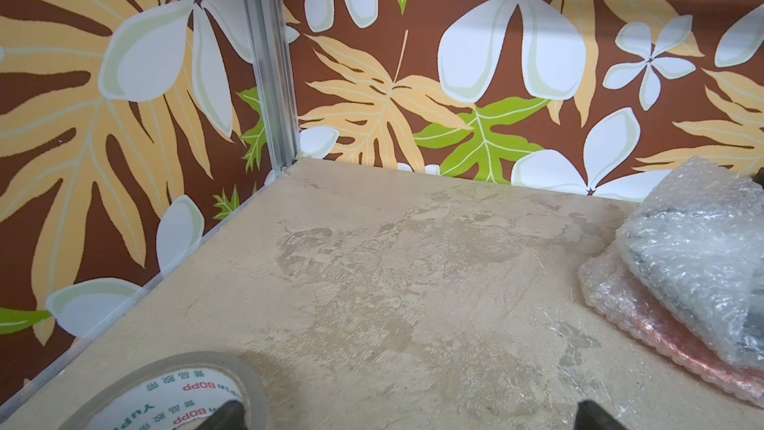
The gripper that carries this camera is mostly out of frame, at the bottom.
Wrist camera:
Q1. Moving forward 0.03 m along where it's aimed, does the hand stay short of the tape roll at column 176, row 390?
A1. yes

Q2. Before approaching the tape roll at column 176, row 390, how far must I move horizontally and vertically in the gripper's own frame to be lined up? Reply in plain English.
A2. To line the gripper up with the tape roll at column 176, row 390 in its own frame, it should move 0.131 m to the left and 0.070 m down.

